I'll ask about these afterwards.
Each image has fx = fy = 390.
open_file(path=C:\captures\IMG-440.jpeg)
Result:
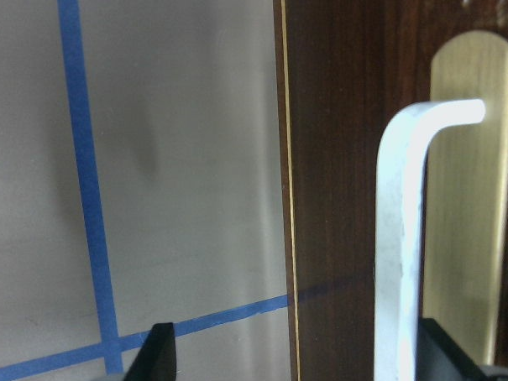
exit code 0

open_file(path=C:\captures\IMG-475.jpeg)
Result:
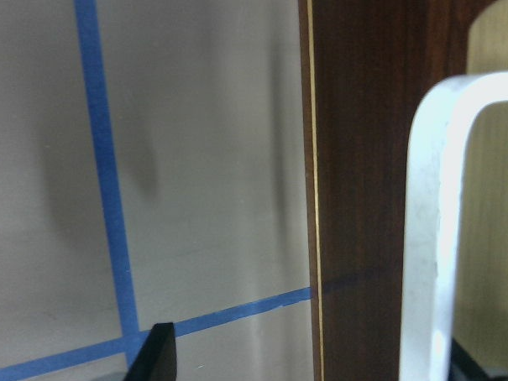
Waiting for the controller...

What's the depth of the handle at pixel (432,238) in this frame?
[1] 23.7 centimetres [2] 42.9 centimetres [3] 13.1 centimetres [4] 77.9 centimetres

[3] 13.1 centimetres

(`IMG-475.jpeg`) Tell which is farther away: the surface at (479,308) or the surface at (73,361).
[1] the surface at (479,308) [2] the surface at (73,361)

[2] the surface at (73,361)

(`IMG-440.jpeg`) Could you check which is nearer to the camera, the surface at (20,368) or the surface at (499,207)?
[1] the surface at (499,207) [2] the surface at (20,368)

[1] the surface at (499,207)

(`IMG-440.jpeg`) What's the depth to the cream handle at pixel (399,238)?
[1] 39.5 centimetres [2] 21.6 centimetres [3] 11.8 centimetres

[3] 11.8 centimetres

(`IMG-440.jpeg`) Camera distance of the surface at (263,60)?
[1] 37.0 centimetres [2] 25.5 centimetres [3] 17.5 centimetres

[2] 25.5 centimetres

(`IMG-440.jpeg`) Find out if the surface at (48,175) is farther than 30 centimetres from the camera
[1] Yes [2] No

[2] No

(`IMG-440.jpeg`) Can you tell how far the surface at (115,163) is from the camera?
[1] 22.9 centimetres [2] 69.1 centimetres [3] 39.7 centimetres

[1] 22.9 centimetres

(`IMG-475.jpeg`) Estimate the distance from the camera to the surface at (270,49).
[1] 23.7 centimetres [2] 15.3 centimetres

[1] 23.7 centimetres

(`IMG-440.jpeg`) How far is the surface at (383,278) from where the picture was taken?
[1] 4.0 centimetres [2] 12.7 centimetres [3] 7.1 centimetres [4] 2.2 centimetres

[2] 12.7 centimetres

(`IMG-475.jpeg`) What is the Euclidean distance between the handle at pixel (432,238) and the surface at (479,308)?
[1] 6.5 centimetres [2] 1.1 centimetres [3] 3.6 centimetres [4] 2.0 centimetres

[3] 3.6 centimetres

